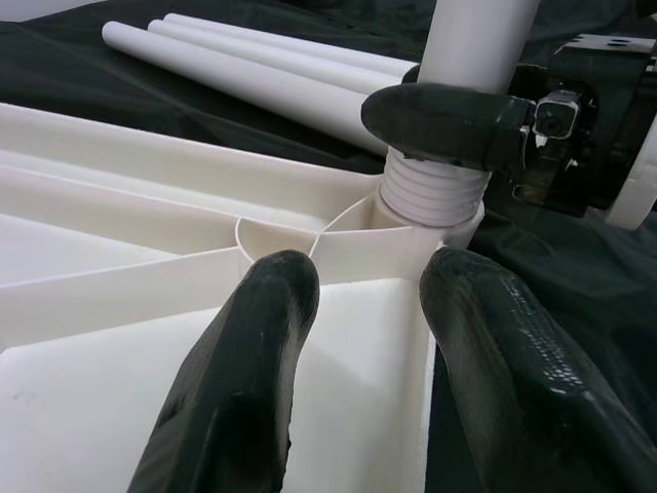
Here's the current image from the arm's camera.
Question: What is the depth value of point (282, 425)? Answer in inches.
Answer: 2.6in

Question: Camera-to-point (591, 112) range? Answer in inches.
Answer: 5.5in

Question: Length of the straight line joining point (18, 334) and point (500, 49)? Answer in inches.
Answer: 8.2in

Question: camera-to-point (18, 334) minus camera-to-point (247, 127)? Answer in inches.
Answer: -5.6in

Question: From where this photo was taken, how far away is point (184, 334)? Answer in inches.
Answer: 6.8in

